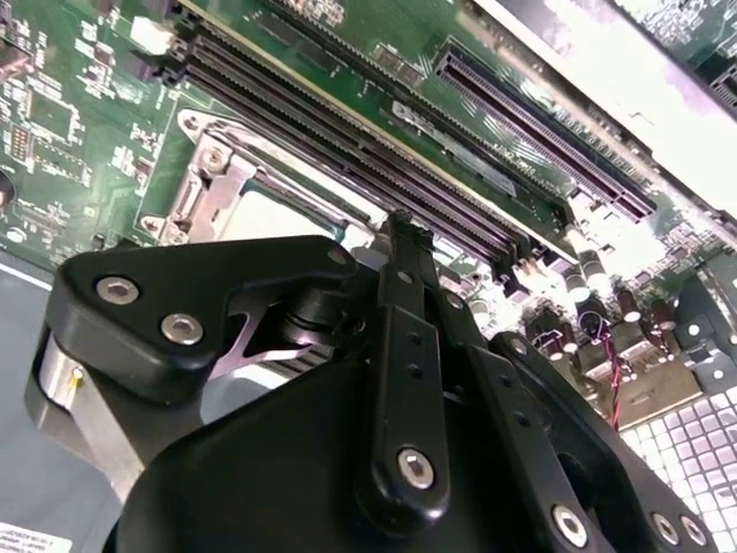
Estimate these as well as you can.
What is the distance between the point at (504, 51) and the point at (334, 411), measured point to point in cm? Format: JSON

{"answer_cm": 6.3}

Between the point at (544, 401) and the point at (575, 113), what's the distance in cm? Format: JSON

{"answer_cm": 6.3}

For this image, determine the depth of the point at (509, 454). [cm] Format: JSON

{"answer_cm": 7.2}

